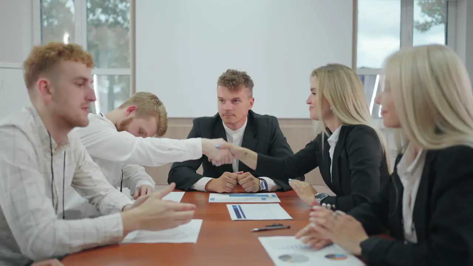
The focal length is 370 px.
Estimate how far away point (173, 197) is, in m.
2.098
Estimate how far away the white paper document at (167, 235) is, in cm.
128.5
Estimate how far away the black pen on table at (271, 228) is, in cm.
136.2
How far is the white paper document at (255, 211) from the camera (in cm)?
165.2
